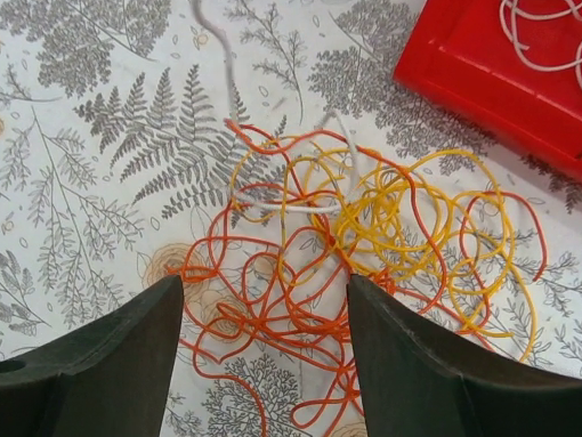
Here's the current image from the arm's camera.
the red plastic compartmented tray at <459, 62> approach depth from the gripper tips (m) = 0.13
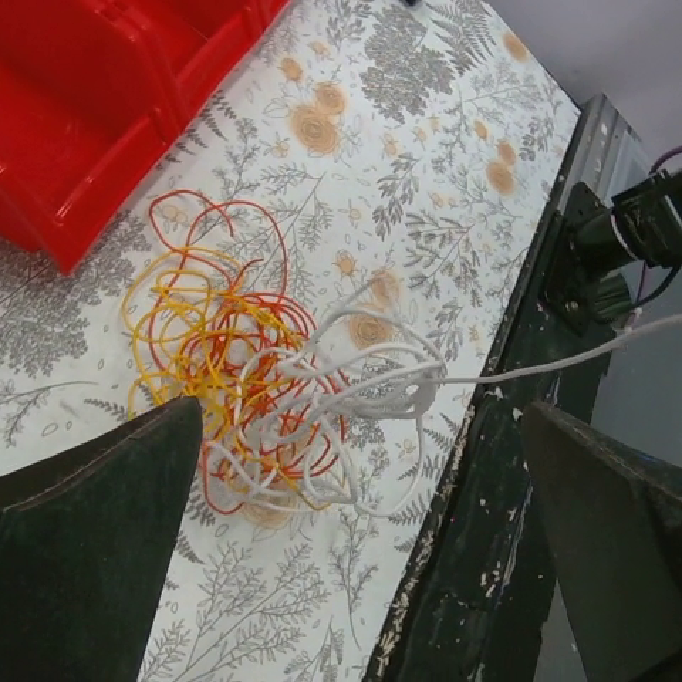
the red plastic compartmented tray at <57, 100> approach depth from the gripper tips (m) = 0.25
